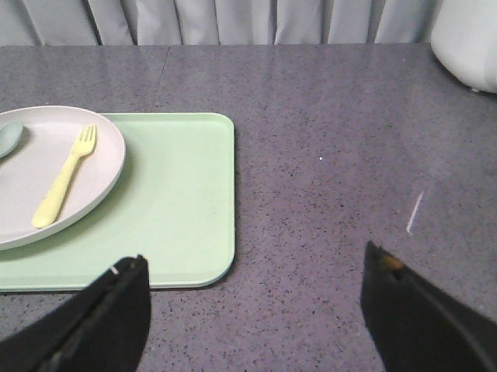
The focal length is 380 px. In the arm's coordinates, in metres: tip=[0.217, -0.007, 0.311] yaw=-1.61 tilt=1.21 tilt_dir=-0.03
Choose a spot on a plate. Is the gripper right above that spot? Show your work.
Plate: at (32, 167)
Spot straight below the gripper: below the image
Offset right in the image ≈ -0.262 m
Offset up in the image ≈ 0.282 m
Image right, in the arm's axes = (cos(yaw), sin(yaw)) = (cos(-1.61), sin(-1.61)) = (-0.039, -0.999)
Image up, in the arm's axes = (-sin(yaw), cos(yaw)) = (0.999, -0.039)
Move = offset right * image right + offset up * image up = -0.262 * (-0.039, -0.999) + 0.282 * (0.999, -0.039) = (0.292, 0.251) m
Goal = tip + move = (0.217, -0.007) + (0.292, 0.251) = (0.509, 0.244) m
Distance to move = sqrt(0.292^2 + 0.251^2) = 0.385 m
Lined up (within 0.02 m)? 0.385 >= 0.02, so no
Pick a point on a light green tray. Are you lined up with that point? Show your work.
Light green tray: at (168, 211)
Spot straight below the gripper: below the image
Offset right in the image ≈ -0.093 m
Offset up in the image ≈ 0.214 m
Image right, in the arm's axes = (cos(yaw), sin(yaw)) = (cos(-1.61), sin(-1.61)) = (-0.039, -0.999)
Image up, in the arm's axes = (-sin(yaw), cos(yaw)) = (0.999, -0.039)
Move = offset right * image right + offset up * image up = -0.093 * (-0.039, -0.999) + 0.214 * (0.999, -0.039) = (0.217, 0.085) m
Goal = tip + move = (0.217, -0.007) + (0.217, 0.085) = (0.434, 0.078) m
Distance to move = sqrt(0.217^2 + 0.085^2) = 0.233 m
Lined up (within 0.02 m)? 0.233 >= 0.02, so no
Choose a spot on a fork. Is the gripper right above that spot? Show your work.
Fork: at (47, 212)
Spot straight below the gripper: below the image
Offset right in the image ≈ -0.216 m
Offset up in the image ≈ 0.208 m
Image right, in the arm's axes = (cos(yaw), sin(yaw)) = (cos(-1.61), sin(-1.61)) = (-0.039, -0.999)
Image up, in the arm's axes = (-sin(yaw), cos(yaw)) = (0.999, -0.039)
Move = offset right * image right + offset up * image up = -0.216 * (-0.039, -0.999) + 0.208 * (0.999, -0.039) = (0.216, 0.208) m
Goal = tip + move = (0.217, -0.007) + (0.216, 0.208) = (0.433, 0.201) m
Distance to move = sqrt(0.216^2 + 0.208^2) = 0.300 m
Lined up (within 0.02 m)? 0.300 >= 0.02, so no
